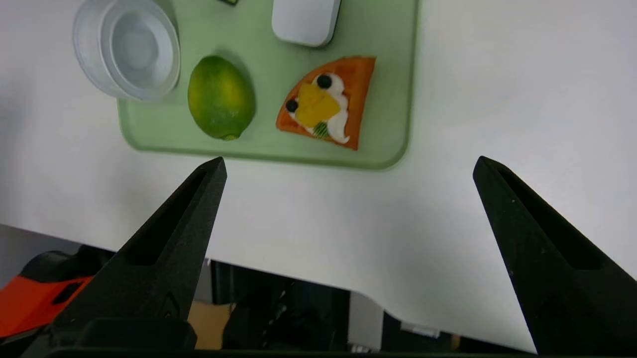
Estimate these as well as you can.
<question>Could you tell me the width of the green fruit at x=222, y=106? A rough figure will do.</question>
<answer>About 74 millimeters</answer>
